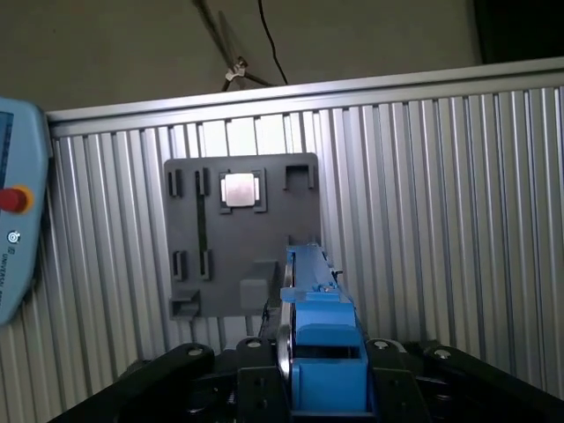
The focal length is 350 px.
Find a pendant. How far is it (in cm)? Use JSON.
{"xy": [16, 221], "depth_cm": 43.5}
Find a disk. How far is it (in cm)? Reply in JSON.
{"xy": [284, 346], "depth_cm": 10.3}
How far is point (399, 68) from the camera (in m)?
1.221
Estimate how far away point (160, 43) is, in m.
1.256
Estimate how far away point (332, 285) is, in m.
0.131
